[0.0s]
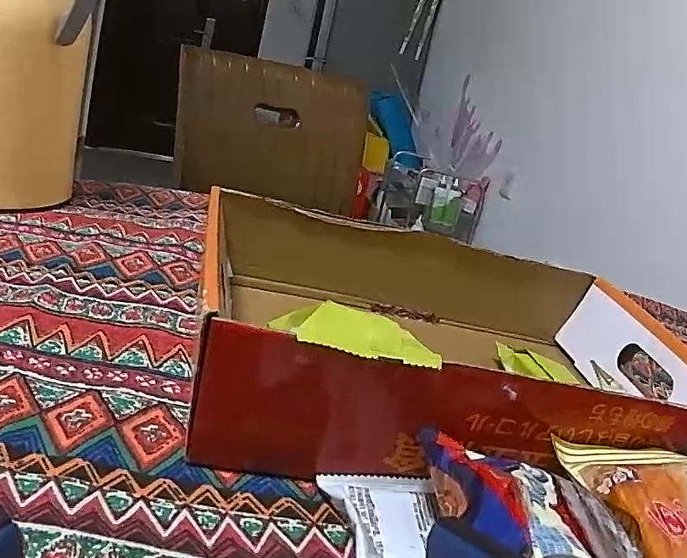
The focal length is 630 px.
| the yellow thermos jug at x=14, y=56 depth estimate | 47 centimetres |
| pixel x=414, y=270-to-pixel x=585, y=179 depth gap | 113 centimetres |
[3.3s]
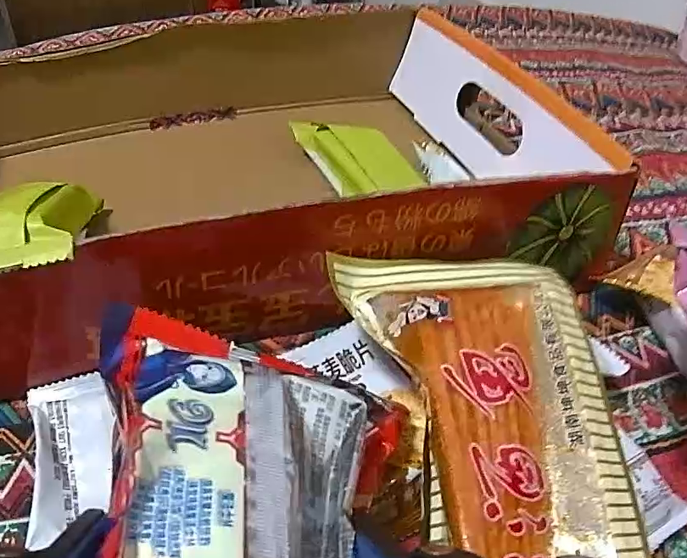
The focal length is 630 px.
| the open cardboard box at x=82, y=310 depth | 20 centimetres |
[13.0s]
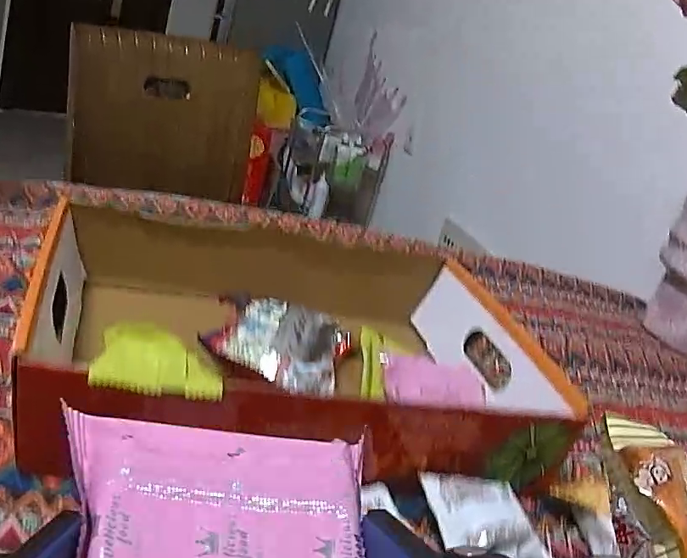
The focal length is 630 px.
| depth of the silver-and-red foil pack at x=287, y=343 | 41 centimetres |
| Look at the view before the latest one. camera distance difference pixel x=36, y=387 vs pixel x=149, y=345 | 7 centimetres |
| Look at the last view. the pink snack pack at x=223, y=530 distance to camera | 13 centimetres |
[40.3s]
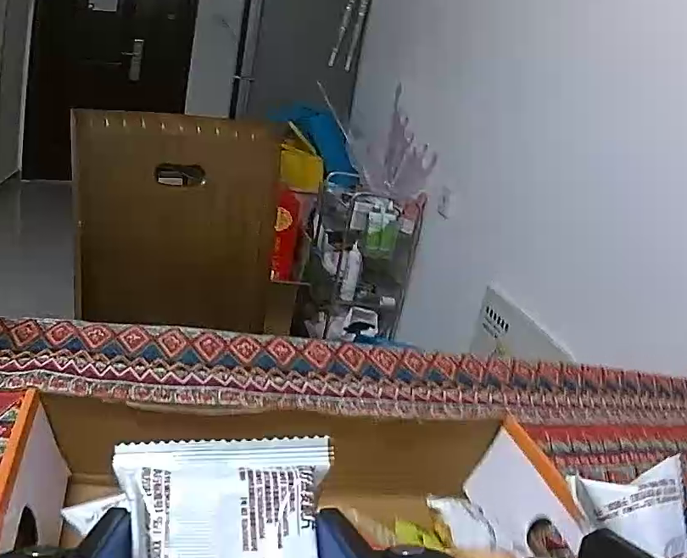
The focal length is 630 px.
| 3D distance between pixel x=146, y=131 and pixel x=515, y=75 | 103 centimetres |
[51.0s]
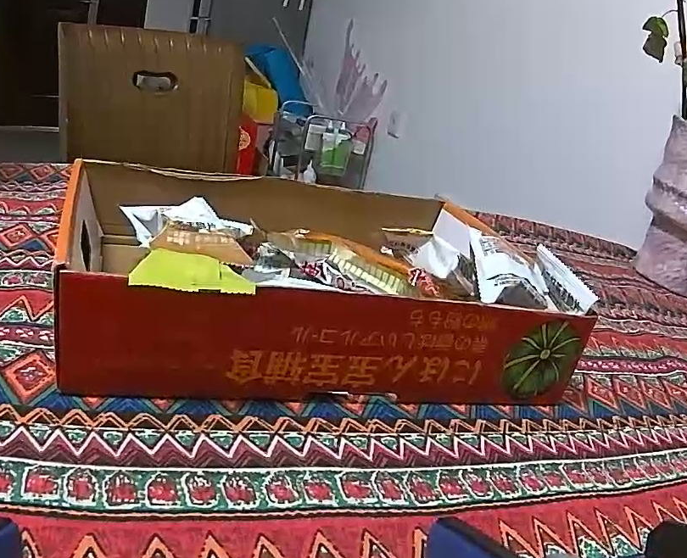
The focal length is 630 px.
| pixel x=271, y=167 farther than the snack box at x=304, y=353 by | 205 centimetres |
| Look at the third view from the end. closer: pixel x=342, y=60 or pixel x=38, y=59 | Pixel x=342, y=60 |
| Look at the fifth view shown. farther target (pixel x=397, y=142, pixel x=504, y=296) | Pixel x=397, y=142 |
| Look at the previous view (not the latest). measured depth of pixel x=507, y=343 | 154 centimetres |
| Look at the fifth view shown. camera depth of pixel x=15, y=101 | 425 centimetres |
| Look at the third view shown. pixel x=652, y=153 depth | 109 centimetres |
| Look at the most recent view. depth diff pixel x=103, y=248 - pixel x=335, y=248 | 7 centimetres |
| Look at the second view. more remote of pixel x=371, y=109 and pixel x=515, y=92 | Pixel x=371, y=109 |
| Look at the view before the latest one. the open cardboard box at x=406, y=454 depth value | 43 centimetres |
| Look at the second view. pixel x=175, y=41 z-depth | 37 centimetres |
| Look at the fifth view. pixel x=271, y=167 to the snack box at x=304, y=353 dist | 211 centimetres |
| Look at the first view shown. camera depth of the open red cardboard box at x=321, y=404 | 25 centimetres |
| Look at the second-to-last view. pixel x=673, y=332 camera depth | 102 centimetres |
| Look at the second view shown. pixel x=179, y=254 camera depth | 20 centimetres |
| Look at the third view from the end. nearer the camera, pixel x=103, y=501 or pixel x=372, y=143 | Pixel x=103, y=501 |
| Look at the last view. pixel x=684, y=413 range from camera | 46 centimetres |
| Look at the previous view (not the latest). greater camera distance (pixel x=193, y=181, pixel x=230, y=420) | Pixel x=193, y=181 |
